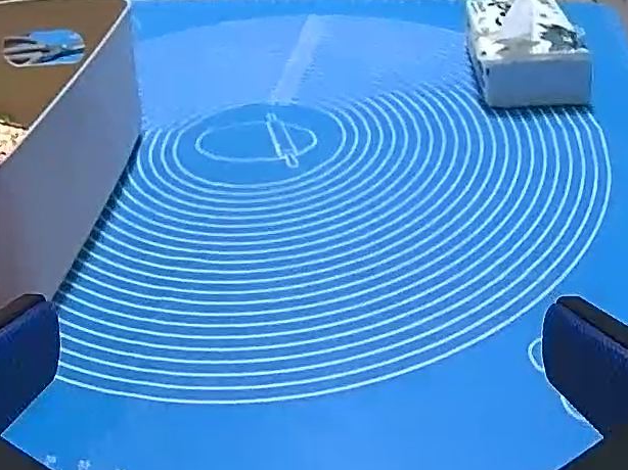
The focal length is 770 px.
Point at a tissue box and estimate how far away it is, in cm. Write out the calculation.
Pixel: (547, 72)
Edge pixels: (469, 54), (587, 50)
Size in pixels = √((587 − 469)² + (54 − 50)²) = 118 px
True size ≈ 10.1 cm
Distance from the camera = focal length × true size / size in pixels = 770 × 10.1 / 118 = 65.9 cm
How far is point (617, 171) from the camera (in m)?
0.539
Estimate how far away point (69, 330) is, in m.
0.433
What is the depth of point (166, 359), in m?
0.409
